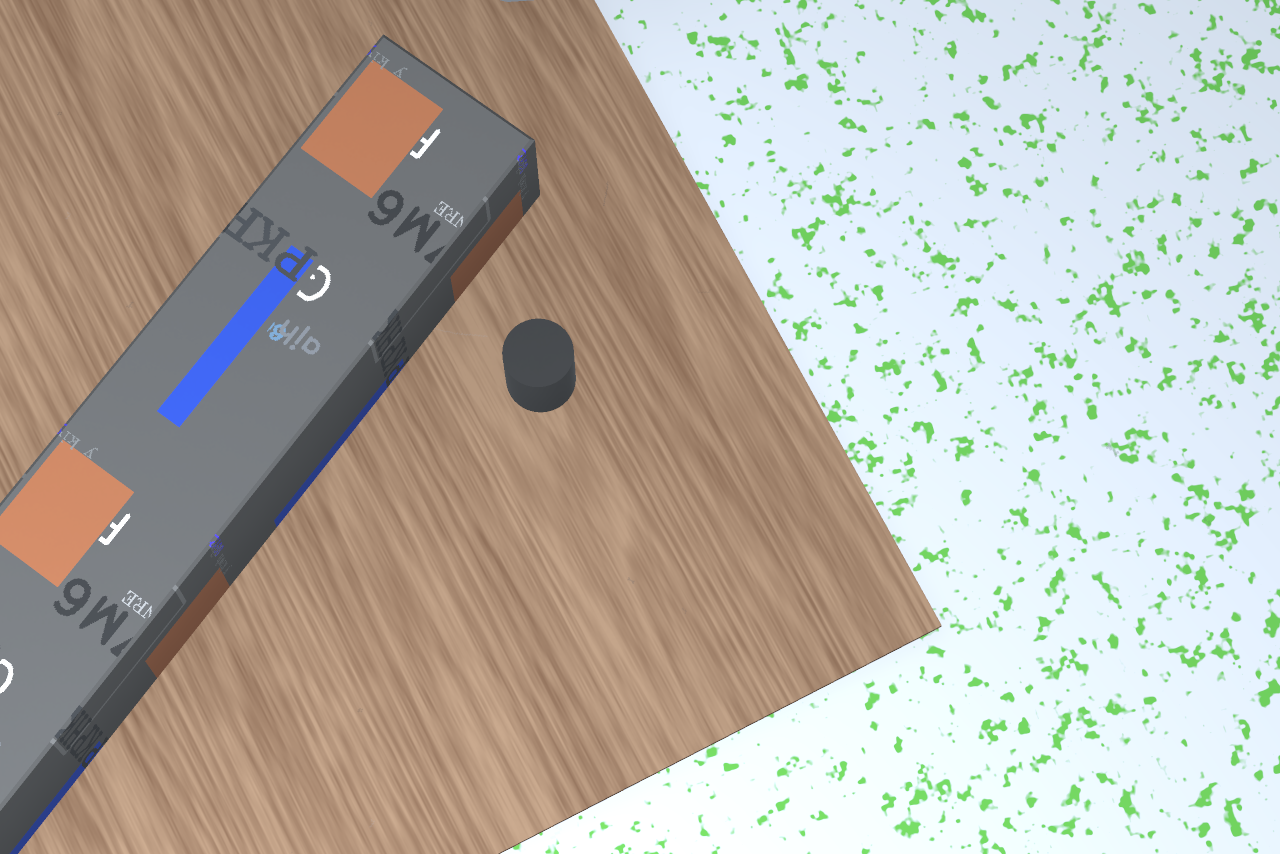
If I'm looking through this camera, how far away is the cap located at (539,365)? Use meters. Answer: 0.784 meters
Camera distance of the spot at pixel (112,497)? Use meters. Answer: 0.757 meters
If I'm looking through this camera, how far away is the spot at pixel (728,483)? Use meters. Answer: 0.798 meters
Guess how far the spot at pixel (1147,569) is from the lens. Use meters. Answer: 0.794 meters
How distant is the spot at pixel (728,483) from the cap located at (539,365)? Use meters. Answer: 0.054 meters
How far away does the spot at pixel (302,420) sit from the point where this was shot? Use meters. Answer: 0.762 meters
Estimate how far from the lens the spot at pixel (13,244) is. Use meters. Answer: 0.815 meters
